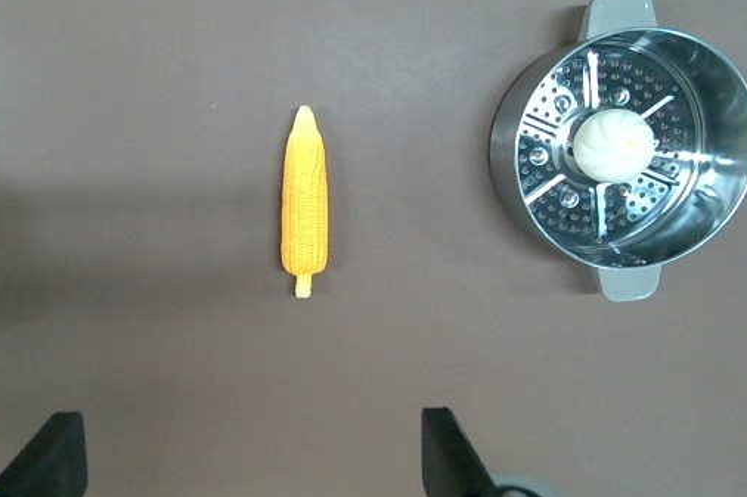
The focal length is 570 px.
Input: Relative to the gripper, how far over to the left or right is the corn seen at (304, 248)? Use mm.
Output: right by 28
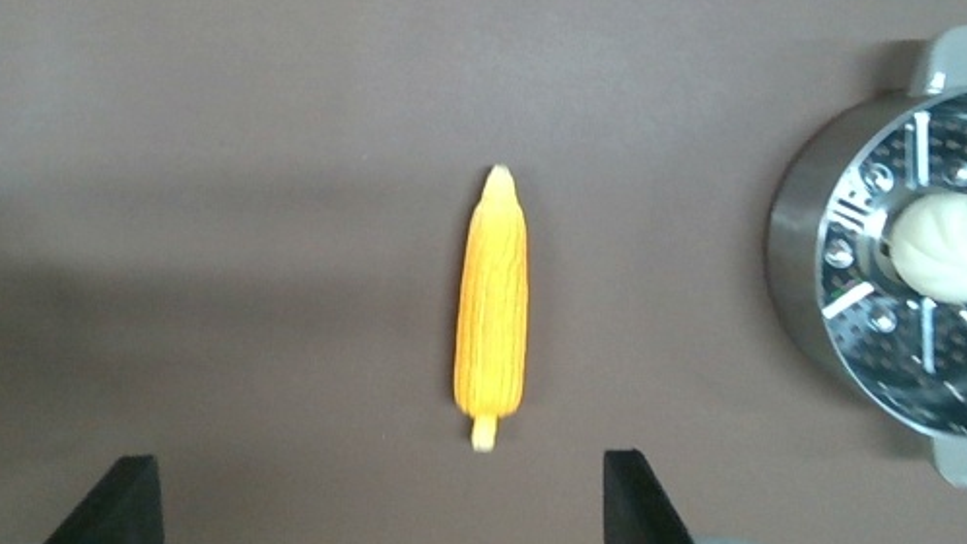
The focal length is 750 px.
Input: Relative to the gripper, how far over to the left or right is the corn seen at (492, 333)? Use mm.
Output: right by 55
